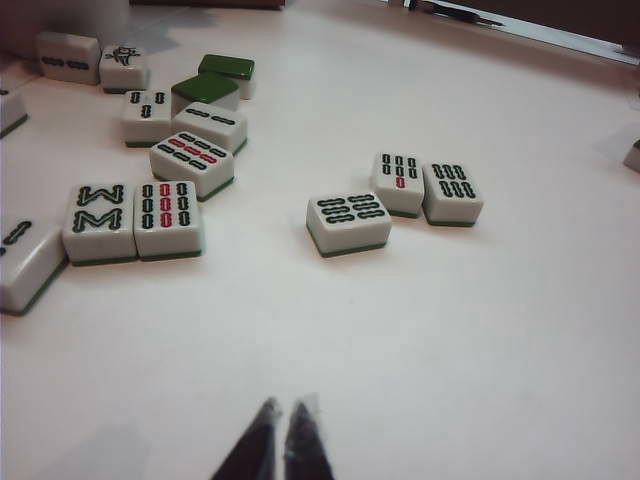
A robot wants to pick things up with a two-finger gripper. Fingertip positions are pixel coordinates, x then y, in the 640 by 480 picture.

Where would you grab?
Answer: [[294, 231], [397, 229]]

